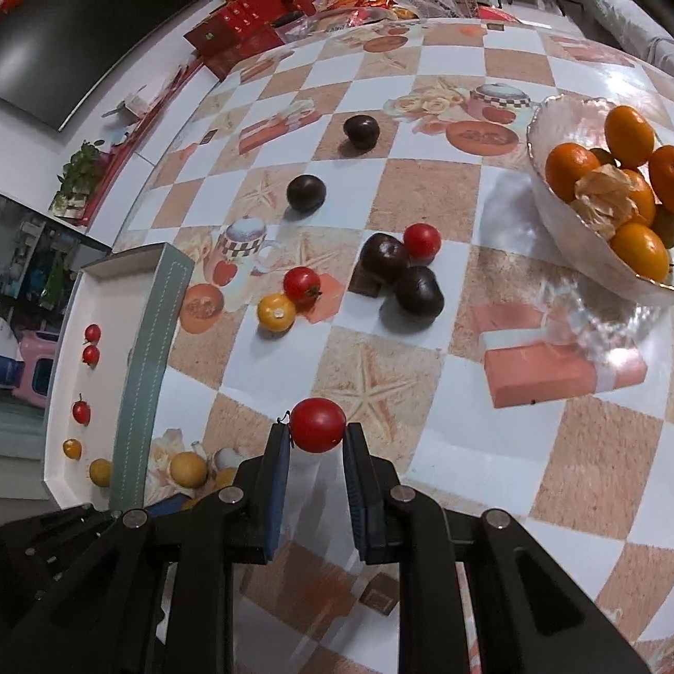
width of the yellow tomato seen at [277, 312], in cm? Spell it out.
two centimetres

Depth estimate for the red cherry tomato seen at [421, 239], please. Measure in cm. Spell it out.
fifteen centimetres

